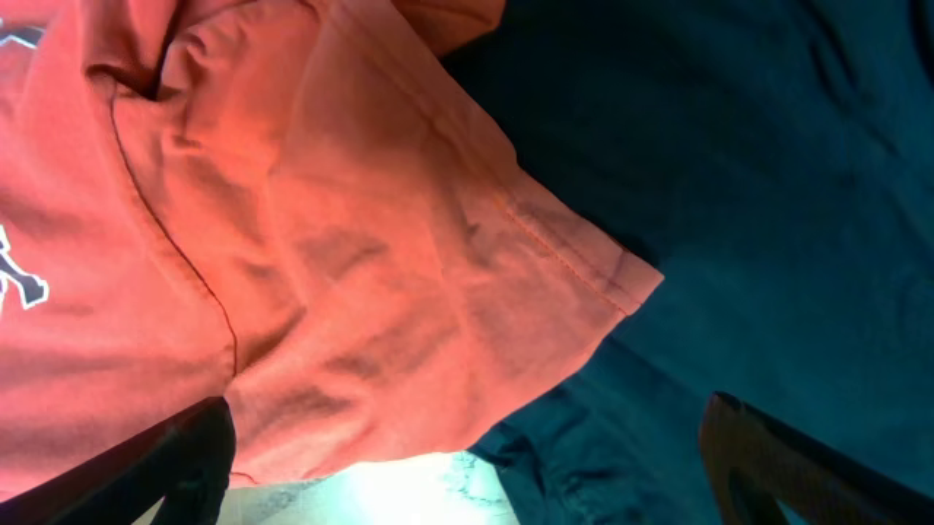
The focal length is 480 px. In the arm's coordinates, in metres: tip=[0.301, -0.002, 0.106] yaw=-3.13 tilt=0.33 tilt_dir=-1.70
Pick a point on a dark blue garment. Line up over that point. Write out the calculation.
Dark blue garment: pixel (718, 121)
Going straight down, the gripper lands at: (451, 317)
Gap right in the image ≈ 0.106 m
Gap up in the image ≈ 0.081 m
Image right, in the arm's axes = (cos(yaw), sin(yaw)) = (cos(-3.13), sin(-3.13)) = (-1.000, -0.012)
Image up, in the arm's axes = (-sin(yaw), cos(yaw)) = (0.012, -1.000)
Move = gap right * image right + gap up * image up = 0.106 * (-1.000, -0.012) + 0.081 * (0.012, -1.000) = (-0.105, -0.082) m
Target = tip + move = (0.301, -0.002) + (-0.105, -0.082) = (0.196, -0.084) m
Length of the move = sqrt((-0.105)^2 + (-0.082)^2) = 0.133 m
Lined up to begin with (within 0.02 m)? 0.133 >= 0.02, so no
